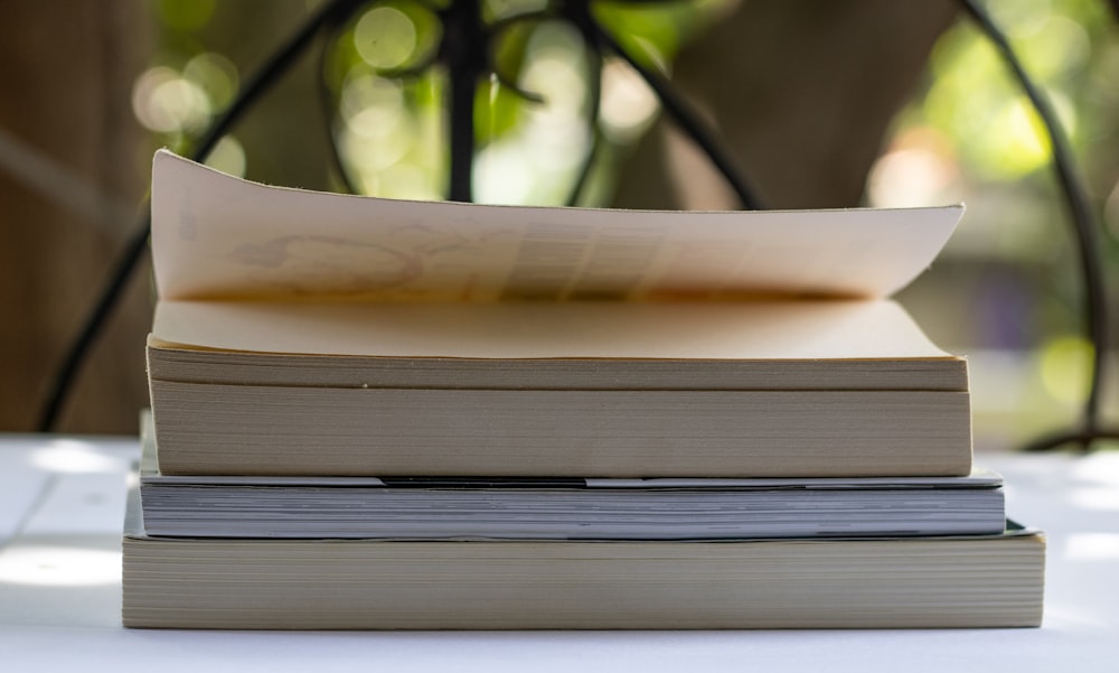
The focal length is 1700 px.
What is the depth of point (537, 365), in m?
0.392
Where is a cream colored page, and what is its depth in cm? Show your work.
Position in the image: (510, 246)
Edges: (152, 241), (936, 252)
Size in pixels = sqrt((936 - 152)^2 + (252 - 241)^2) = 784 px
Actual size: about 18.9 cm
Distance = focal length * actual size / size in pixels = 1700 * 18.9 / 784 = 41.0 cm
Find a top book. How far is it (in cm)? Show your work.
Position in the image: (539, 336)
Edges: (153, 325), (965, 364)
Size in pixels = sqrt((965 - 153)^2 + (364 - 325)^2) = 813 px
Actual size: about 19.1 cm
Distance = focal length * actual size / size in pixels = 1700 * 19.1 / 813 = 39.9 cm
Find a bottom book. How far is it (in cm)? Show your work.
Position in the image: (580, 586)
Edges: (123, 586), (1043, 586)
Size in pixels = 1043 - 123 = 920 px
Actual size: about 21.6 cm
Distance = focal length * actual size / size in pixels = 1700 * 21.6 / 920 = 39.9 cm
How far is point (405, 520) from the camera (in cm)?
39.2
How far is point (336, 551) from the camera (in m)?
0.390
